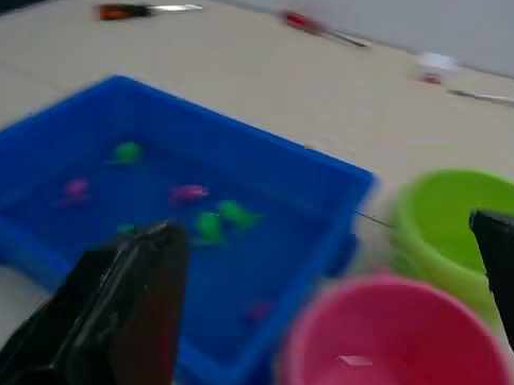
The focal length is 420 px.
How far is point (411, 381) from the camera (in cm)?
25.6
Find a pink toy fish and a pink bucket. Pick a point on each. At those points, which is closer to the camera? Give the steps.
Pink toy fish: pixel (182, 194), depth ≈ 36.7 cm
Pink bucket: pixel (395, 372), depth ≈ 26.1 cm
Compare the depths: 26.1 < 36.7
Closer: pink bucket
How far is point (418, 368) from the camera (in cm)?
25.5
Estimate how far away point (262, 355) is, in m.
0.220
